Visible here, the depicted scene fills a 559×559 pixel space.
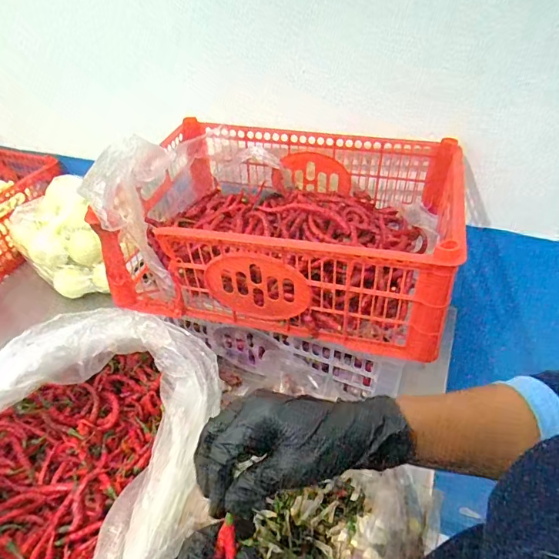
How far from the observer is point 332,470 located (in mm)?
286

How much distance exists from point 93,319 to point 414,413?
361mm

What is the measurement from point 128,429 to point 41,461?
0.312ft

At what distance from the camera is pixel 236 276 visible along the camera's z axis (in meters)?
0.479

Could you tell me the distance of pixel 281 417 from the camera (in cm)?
29.2

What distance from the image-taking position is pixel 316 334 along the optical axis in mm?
495

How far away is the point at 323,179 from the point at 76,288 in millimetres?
457

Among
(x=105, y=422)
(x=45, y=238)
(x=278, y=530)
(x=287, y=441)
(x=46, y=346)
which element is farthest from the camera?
(x=45, y=238)

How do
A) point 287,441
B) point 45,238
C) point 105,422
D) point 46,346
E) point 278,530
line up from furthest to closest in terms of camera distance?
point 45,238, point 105,422, point 46,346, point 278,530, point 287,441

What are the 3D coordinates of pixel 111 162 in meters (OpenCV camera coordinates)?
(-0.168, -0.116, 0.430)

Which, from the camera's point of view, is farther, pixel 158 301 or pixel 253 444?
pixel 158 301

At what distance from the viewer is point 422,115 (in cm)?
54.1

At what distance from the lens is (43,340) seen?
46.6 cm

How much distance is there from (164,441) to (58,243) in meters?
0.465

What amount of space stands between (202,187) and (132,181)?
0.709 feet

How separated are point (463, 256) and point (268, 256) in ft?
0.602

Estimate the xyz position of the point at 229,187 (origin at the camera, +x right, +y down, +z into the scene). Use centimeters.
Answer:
(-8.1, -14.9, 69.7)

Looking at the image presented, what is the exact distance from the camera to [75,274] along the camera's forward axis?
0.734m

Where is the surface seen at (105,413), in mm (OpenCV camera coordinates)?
(-213, 164, 531)

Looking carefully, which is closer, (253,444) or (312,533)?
(253,444)

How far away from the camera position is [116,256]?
0.506 m

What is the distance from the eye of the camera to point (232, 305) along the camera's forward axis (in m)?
0.505
